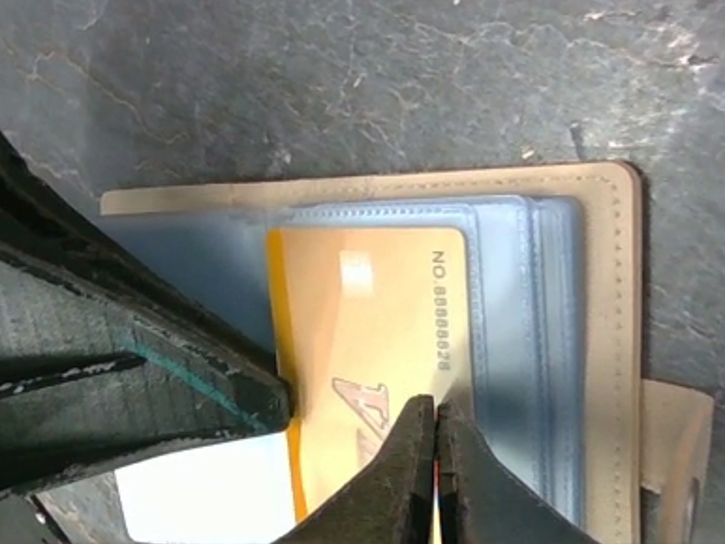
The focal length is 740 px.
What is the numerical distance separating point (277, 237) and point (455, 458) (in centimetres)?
8.9

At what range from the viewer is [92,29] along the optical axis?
222mm

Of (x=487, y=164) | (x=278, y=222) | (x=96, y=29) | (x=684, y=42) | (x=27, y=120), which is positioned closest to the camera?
(x=684, y=42)

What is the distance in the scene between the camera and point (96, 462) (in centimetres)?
16.7

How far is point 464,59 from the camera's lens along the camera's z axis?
150 mm

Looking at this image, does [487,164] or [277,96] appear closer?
[487,164]

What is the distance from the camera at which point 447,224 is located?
14.8cm

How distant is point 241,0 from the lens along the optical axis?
186mm

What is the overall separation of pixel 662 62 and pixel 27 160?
0.669 feet

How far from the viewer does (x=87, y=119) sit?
9.06 inches

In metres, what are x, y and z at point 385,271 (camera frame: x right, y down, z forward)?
(0.005, 0.000, 0.159)

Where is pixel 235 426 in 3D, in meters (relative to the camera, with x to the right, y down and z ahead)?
(-0.029, 0.036, 0.174)

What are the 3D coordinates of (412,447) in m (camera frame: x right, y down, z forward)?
(0.008, 0.027, 0.112)

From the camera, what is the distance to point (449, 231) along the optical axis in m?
0.148

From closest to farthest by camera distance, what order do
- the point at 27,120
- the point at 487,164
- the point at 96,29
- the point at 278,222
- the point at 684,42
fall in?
the point at 684,42 → the point at 487,164 → the point at 278,222 → the point at 96,29 → the point at 27,120

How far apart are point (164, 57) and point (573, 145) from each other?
119 millimetres

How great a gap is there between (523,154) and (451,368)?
4.6 centimetres

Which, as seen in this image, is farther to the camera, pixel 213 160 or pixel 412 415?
pixel 213 160

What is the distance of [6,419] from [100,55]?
10.9 centimetres

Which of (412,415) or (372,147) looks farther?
(372,147)

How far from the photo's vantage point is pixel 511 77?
0.144 metres

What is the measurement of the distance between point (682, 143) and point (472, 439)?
2.50 inches

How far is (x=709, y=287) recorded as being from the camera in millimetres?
125
